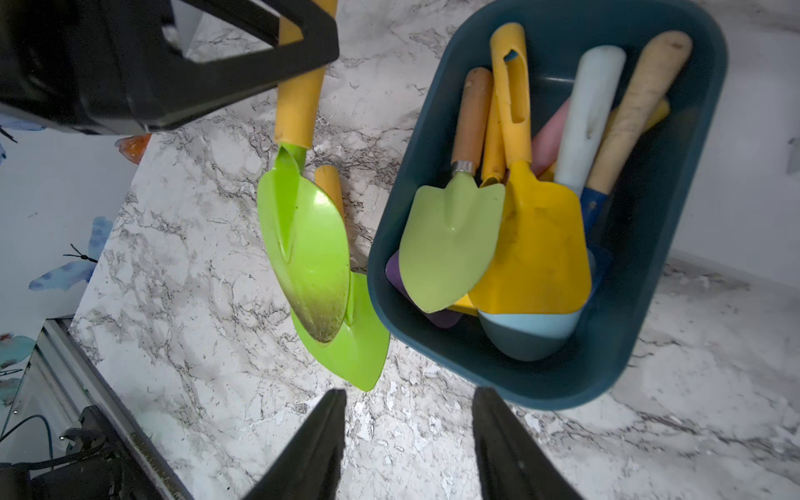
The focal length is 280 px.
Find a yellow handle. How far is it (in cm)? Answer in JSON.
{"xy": [509, 53], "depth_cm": 21.1}
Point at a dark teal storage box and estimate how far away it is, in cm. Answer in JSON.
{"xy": [556, 382], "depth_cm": 17.1}
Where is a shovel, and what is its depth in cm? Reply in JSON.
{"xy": [304, 233], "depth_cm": 15.8}
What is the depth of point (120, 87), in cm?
7.2
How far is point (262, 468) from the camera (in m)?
0.287
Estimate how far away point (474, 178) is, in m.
0.228
